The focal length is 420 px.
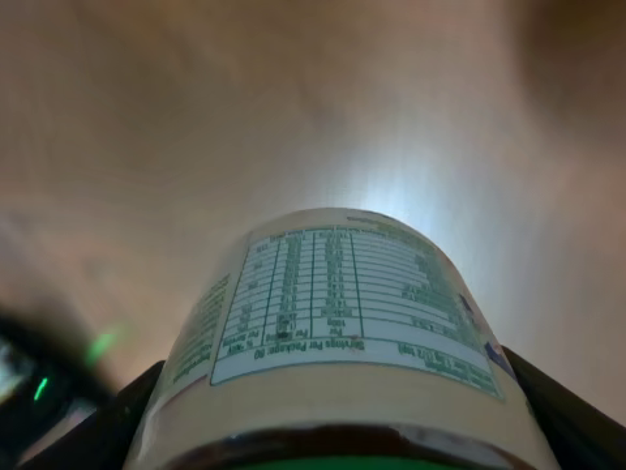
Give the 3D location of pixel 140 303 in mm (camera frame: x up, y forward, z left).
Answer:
(-58, 361, 146)

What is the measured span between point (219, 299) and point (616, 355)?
0.198 m

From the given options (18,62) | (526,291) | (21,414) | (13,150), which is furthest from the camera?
(21,414)

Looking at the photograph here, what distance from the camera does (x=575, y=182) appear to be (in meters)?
0.169

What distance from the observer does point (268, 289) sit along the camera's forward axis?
0.075 meters

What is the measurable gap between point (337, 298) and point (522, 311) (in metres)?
0.168

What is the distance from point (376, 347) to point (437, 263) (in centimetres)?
3.5

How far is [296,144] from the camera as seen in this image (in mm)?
223

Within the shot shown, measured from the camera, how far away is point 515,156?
17.5 centimetres

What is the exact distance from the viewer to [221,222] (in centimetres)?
27.3

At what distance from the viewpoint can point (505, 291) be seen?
0.203 meters

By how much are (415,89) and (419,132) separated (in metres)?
0.019

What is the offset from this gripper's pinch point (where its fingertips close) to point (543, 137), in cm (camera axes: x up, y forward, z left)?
(7.4, 7.3, -9.1)

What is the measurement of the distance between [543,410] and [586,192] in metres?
0.136

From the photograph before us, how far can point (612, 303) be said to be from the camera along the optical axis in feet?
0.598

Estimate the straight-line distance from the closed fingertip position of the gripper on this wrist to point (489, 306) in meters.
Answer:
0.145

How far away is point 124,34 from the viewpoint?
0.805 feet

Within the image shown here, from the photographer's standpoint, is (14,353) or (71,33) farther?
(14,353)

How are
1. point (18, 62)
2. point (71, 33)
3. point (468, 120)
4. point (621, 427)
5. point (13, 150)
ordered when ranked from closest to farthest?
point (621, 427) → point (468, 120) → point (71, 33) → point (18, 62) → point (13, 150)

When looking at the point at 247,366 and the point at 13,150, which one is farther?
the point at 13,150

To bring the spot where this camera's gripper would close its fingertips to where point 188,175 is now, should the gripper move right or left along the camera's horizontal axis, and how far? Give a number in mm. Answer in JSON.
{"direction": "left", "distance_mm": 81}

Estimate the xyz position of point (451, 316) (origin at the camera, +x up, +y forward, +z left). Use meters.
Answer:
(-0.014, 0.073, -0.024)

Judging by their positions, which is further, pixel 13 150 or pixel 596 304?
pixel 13 150

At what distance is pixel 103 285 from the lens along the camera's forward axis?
376 millimetres

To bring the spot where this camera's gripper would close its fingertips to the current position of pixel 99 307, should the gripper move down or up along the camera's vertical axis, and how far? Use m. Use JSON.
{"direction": "down", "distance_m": 0.033}

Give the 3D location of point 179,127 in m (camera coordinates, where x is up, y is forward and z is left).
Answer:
(0.065, 0.256, 0.080)

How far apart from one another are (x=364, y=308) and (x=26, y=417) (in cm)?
54.1
